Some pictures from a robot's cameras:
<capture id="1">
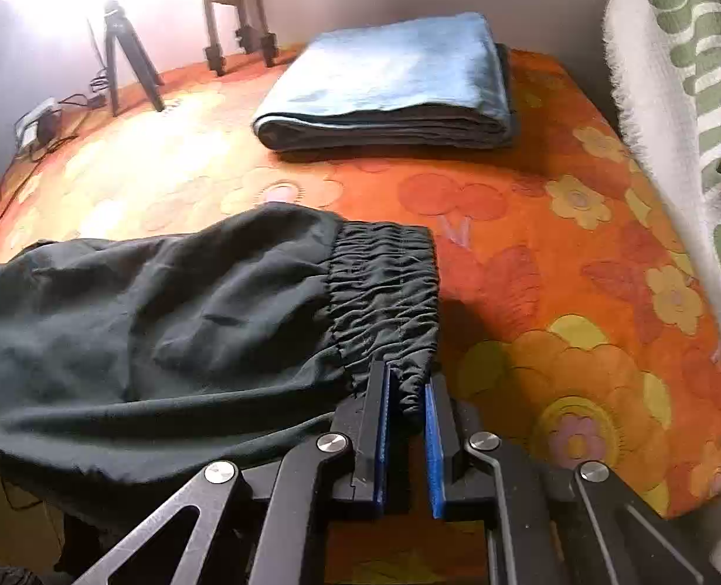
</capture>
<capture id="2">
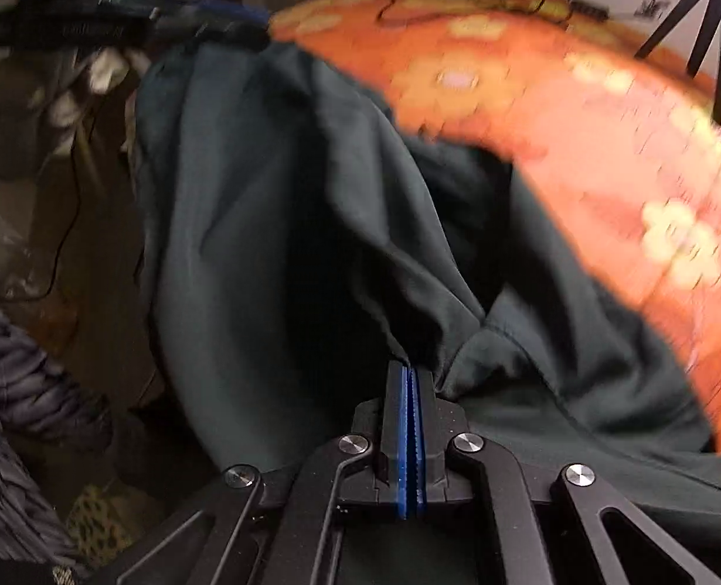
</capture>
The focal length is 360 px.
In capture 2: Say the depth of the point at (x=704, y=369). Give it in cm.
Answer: 12.4 centimeters
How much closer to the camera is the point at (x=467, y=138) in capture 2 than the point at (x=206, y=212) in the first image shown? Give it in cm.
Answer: 8.9 centimeters
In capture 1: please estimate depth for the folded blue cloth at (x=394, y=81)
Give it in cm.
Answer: 30.9 centimeters
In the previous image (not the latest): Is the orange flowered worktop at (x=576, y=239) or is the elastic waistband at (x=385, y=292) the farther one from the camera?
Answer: the orange flowered worktop
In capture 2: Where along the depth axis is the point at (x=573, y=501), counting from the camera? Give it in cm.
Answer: 5.8 centimeters
